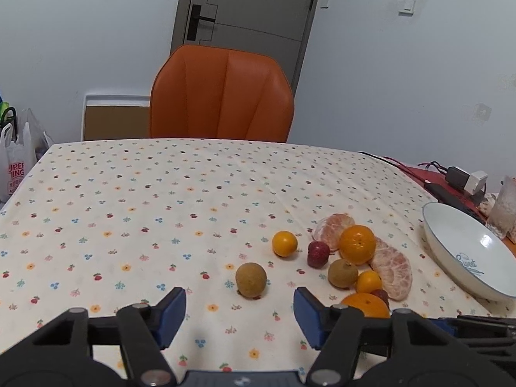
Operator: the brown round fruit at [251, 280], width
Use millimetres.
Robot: 25
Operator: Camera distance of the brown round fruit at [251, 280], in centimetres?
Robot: 21.6
